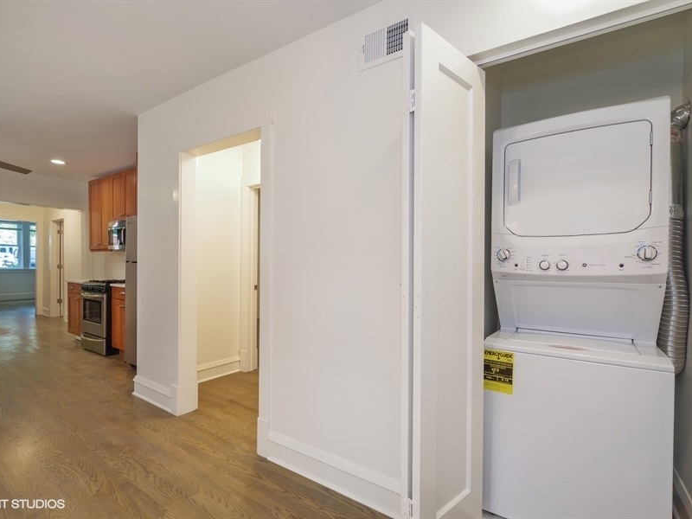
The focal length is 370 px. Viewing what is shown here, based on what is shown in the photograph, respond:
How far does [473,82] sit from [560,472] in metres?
1.76

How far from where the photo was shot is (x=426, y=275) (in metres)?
1.30

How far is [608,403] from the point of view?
1.57 meters

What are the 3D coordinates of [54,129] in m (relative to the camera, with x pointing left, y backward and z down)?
(2.92, -3.78, -1.30)

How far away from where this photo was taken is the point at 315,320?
2.13m

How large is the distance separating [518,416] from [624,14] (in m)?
1.68

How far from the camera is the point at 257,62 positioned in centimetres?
242

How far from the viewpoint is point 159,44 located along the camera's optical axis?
2.28 metres

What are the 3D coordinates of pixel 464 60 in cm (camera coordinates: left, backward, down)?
(-48, -152, -81)

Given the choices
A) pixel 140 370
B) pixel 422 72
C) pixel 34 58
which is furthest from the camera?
pixel 140 370

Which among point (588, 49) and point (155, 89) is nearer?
point (588, 49)

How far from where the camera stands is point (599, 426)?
1585 mm

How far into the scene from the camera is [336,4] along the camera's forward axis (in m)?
1.89

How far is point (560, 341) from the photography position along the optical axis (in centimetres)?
185

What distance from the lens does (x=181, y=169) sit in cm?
300

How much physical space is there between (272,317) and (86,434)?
1652 mm

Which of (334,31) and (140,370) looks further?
(140,370)

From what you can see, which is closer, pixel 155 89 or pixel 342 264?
pixel 342 264

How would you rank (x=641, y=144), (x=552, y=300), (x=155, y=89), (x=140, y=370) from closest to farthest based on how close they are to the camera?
(x=641, y=144), (x=552, y=300), (x=155, y=89), (x=140, y=370)

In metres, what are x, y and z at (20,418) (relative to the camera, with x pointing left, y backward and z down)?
(2.51, -2.91, 1.22)

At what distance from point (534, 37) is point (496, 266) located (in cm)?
103

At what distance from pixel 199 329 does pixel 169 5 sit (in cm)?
284

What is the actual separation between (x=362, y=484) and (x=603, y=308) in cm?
150
